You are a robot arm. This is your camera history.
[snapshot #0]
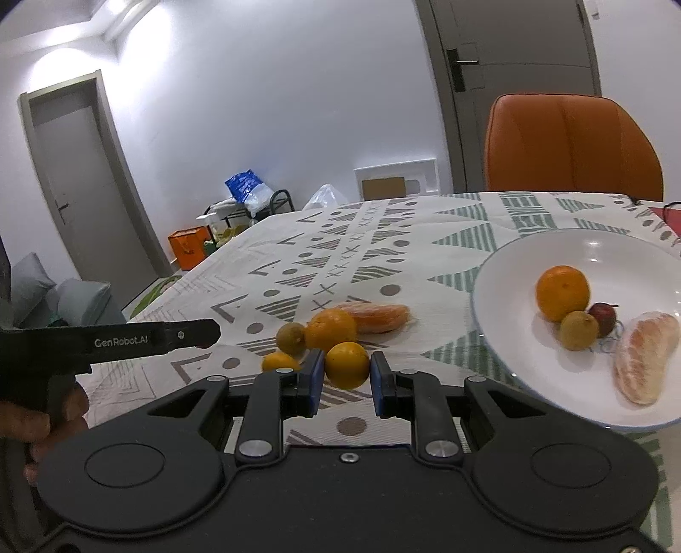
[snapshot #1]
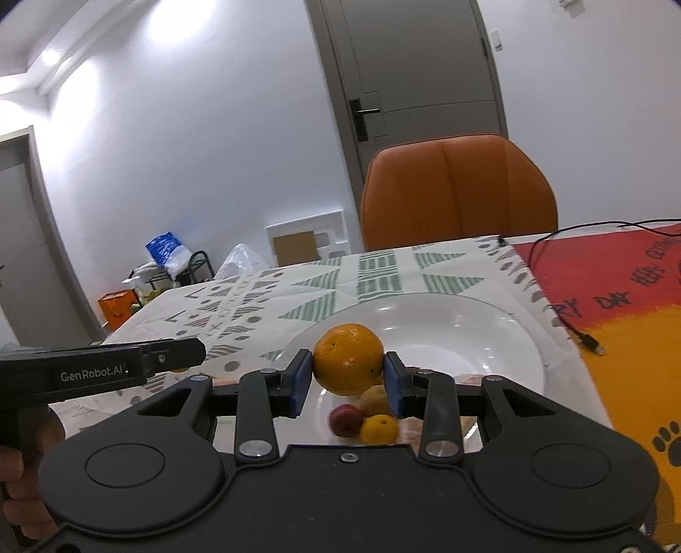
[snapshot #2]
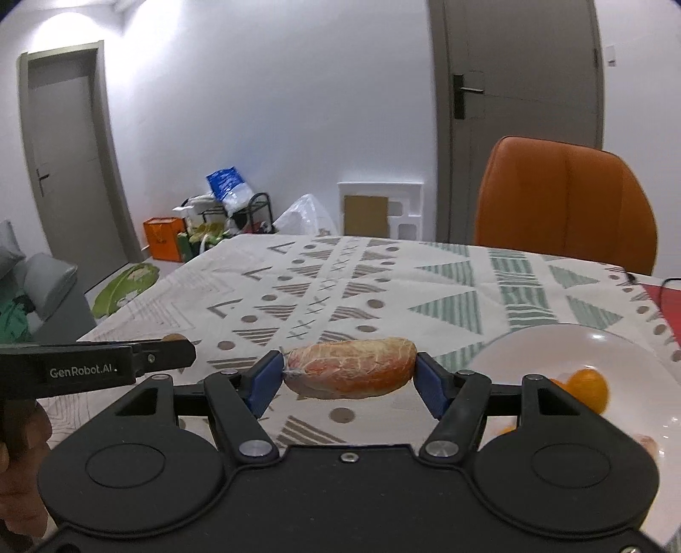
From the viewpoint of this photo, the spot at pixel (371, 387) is 124 mm away.
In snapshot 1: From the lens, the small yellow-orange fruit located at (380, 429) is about 188 mm away.
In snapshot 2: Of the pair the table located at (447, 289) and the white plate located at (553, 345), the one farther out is the table.
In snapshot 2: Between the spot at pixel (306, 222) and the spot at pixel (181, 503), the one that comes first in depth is the spot at pixel (181, 503).
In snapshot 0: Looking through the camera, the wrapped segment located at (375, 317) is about 245 mm away.
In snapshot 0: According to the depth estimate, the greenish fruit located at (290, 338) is 246 mm from the camera.
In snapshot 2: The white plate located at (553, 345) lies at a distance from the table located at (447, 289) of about 150 mm.
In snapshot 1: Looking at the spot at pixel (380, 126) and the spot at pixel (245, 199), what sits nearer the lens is the spot at pixel (380, 126).
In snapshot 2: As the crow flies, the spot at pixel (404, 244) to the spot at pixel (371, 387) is 367 mm.
